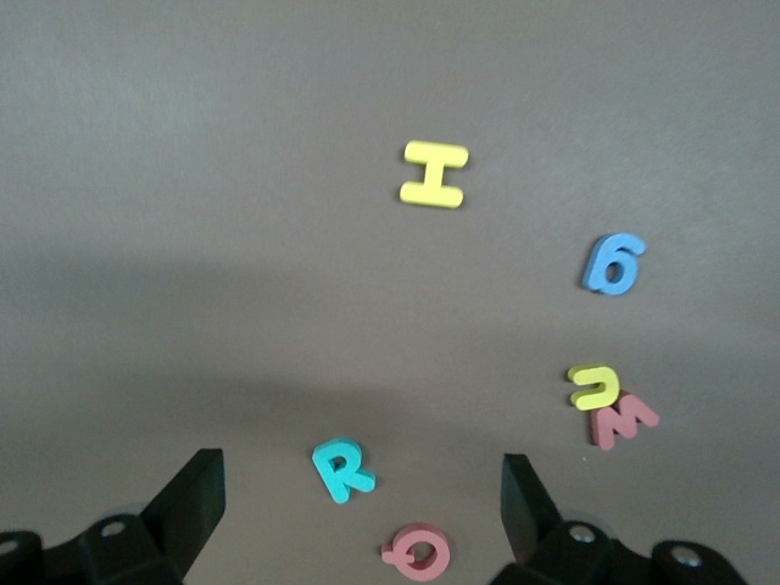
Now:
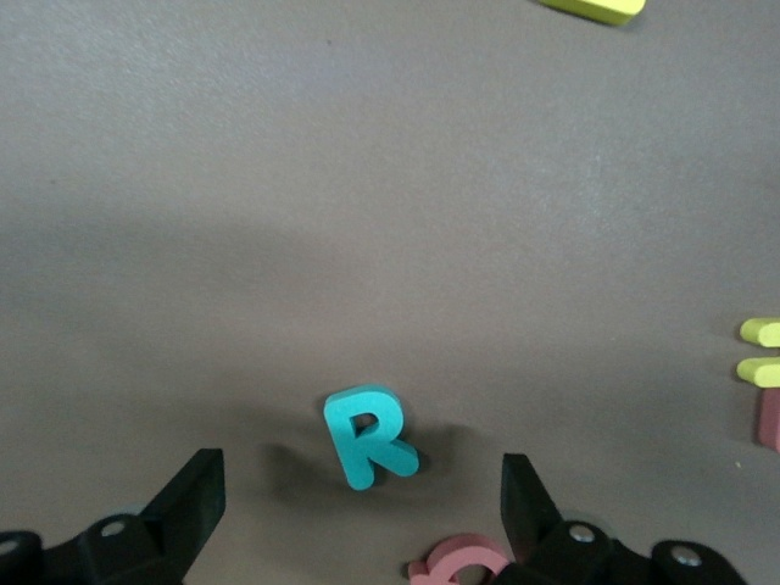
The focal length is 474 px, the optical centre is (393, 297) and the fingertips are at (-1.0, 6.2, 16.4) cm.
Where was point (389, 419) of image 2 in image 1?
[352, 459]
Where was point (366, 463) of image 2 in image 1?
[343, 486]
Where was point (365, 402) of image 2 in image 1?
[337, 450]
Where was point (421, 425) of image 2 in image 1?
[373, 458]
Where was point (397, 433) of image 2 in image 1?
[359, 466]
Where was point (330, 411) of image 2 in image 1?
[316, 457]
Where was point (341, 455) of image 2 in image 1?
[327, 483]
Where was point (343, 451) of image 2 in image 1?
[327, 480]
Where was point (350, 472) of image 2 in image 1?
[333, 493]
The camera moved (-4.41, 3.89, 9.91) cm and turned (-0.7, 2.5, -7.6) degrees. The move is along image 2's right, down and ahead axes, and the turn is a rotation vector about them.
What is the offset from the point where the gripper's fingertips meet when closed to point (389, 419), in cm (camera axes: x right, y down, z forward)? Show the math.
In image 1: (352, 459)
Lens distortion: small
Corrected for the turn = (352, 459) rotated by (0.7, -2.5, 7.6) degrees = (311, 445)
Shift in x = 311 - 389 = -78 px
Pixels from centre = 311 - 393 = -82 px
Depth = (focal length * move right - pixels from centre * move ahead) / shift = (474 * (-4.41) - (-82) * 9.91) / (-78) = (-2090.34 - (-812.62)) / (-78) = -1277.72 / (-78) = 16.4 cm
Right of the camera = (x - centre x) * depth / focal length = (389 - 393) * 16.4 / 474 = -0.1 cm
Down from the camera = (y - centre y) * depth / focal length = (419 - 297) * 16.4 / 474 = 4.2 cm
From the fingertips = (right, down, depth) - fingertips = (-0.1, 4.2, 16.4) - (-1.0, 6.2, 16.4) = (0.9, -2.0, 0.0) cm
Is that point where the fingertips would close? no
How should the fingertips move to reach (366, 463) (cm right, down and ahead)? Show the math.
In image 1: (343, 486)
Lens distortion: small
Corrected for the turn = (343, 486) rotated by (0.7, -2.5, 7.6) degrees = (298, 471)
Shift in x = 298 - 366 = -68 px
Pixels from centre = 298 - 393 = -95 px
Depth = (focal length * move right - pixels from centre * move ahead) / shift = (474 * (-4.41) - (-95) * 9.91) / (-68) = (-2090.34 - (-941.45)) / (-68) = -1148.89 / (-68) = 16.9 cm
Right of the camera = (x - centre x) * depth / focal length = (366 - 393) * 16.9 / 474 = -1.0 cm
Down from the camera = (y - centre y) * depth / focal length = (463 - 297) * 16.9 / 474 = 5.9 cm
From the fingertips = (right, down, depth) - fingertips = (-1.0, 5.9, 16.9) - (-1.0, 6.2, 16.4) = (0.0, -0.3, 0.5) cm
Is that point where the fingertips would close? yes
